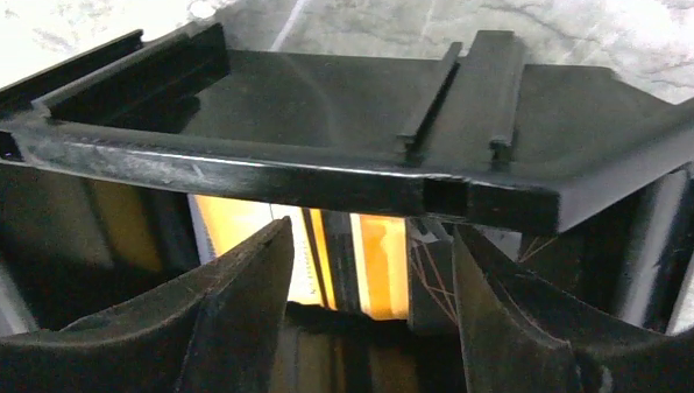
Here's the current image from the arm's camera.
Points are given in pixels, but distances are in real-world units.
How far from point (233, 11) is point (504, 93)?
~99 mm
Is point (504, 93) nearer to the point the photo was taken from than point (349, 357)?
yep
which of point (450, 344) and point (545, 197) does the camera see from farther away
point (450, 344)
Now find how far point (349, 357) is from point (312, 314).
~24 mm
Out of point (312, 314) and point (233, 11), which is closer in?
point (233, 11)
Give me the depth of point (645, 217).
~105 mm
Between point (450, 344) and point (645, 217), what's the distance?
~98 mm
